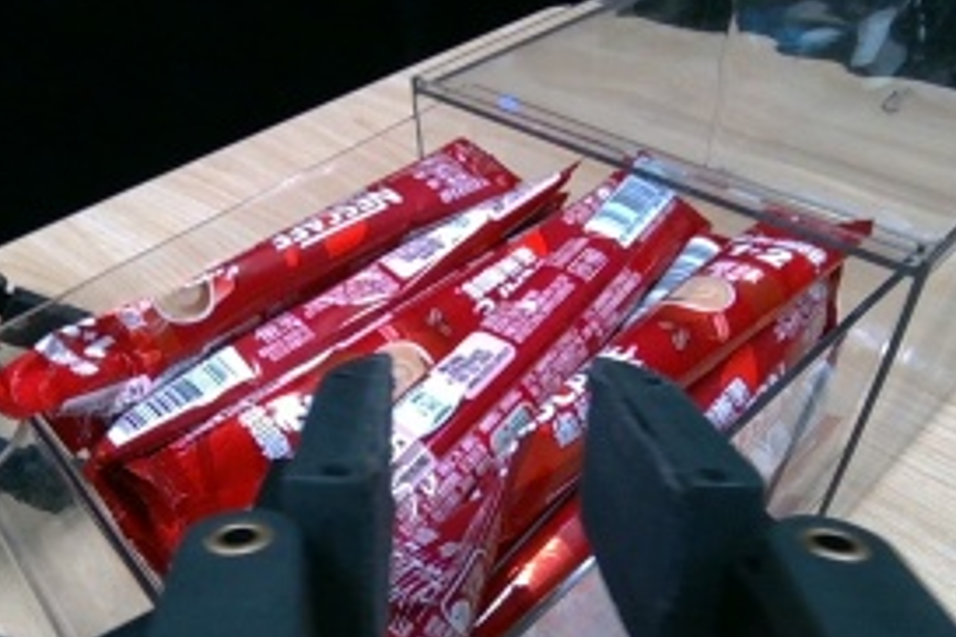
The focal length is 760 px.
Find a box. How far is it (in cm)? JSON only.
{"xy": [915, 106], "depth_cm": 30.2}
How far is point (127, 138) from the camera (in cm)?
113.4
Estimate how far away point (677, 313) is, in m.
0.14
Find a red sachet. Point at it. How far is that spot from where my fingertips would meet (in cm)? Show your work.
Where the fingertips would meet: at (486, 439), depth ≈ 11.2 cm
Red sachet: at (120, 348), depth ≈ 16.9 cm
Forward = object depth - fingertip depth = 16.9 - 11.2 = 5.7 cm
Right of the fingertips ≈ -7.7 cm
Down from the fingertips ≈ -1.7 cm
Distance = √(forward² + right² + down²) = √(5.7² + (-7.7)² + (-1.7)²) = 9.7 cm
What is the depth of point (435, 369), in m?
0.15
